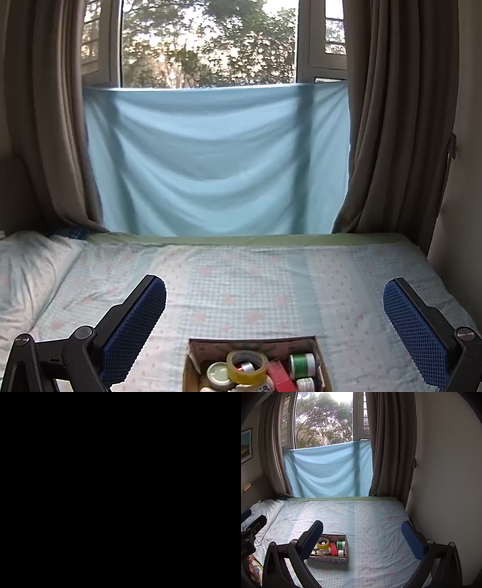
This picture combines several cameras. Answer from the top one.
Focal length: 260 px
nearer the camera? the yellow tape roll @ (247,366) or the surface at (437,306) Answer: the yellow tape roll @ (247,366)
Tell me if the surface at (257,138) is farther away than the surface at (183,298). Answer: yes
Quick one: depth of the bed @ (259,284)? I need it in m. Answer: about 0.852 m
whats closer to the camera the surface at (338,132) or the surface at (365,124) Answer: the surface at (365,124)
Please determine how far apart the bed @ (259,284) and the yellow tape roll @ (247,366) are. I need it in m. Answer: about 0.342 m
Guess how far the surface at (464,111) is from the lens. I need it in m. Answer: about 0.733 m
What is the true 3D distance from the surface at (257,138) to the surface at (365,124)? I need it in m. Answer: about 0.484 m
